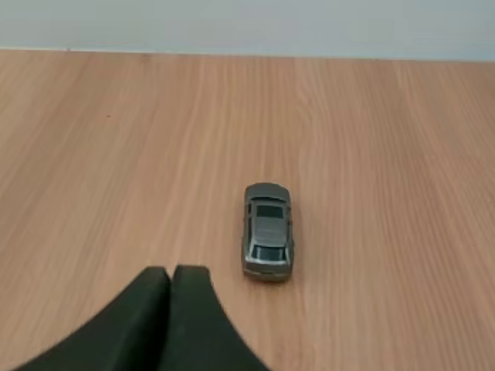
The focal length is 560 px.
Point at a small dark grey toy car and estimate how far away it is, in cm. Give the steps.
Position in the image: (268, 243)
Opposite edges: (244, 231), (291, 231)
Span in the image = 291 − 244 = 47 px
Physical span ≈ 2.4 cm
Depth = focal length × physical span / span in the image = 560 × 2.4 / 47 = 28.6 cm
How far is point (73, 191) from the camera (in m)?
0.334
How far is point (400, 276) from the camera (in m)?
0.280
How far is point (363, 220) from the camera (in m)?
0.313
